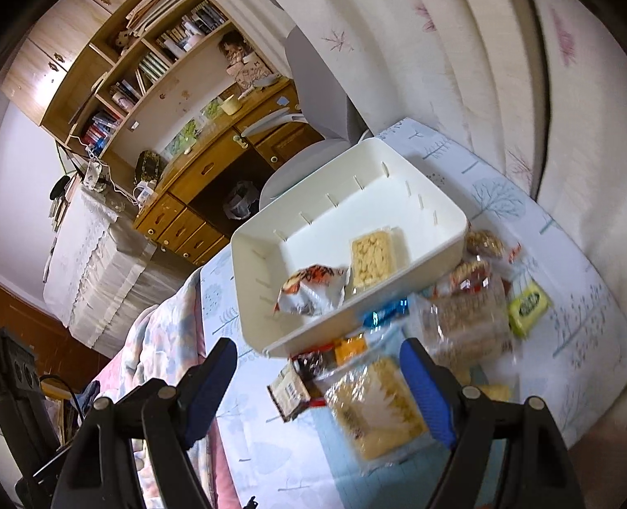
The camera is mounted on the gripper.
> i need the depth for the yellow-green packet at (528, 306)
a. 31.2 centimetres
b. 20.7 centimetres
b
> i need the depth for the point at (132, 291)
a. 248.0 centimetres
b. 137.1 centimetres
b
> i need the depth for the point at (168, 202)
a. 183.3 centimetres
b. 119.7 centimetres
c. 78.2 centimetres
b
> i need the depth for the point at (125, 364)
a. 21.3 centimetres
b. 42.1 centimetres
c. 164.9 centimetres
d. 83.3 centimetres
d
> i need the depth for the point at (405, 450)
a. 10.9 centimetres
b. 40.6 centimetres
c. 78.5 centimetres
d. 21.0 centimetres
d
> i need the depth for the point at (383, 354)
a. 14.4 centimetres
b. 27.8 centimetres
b
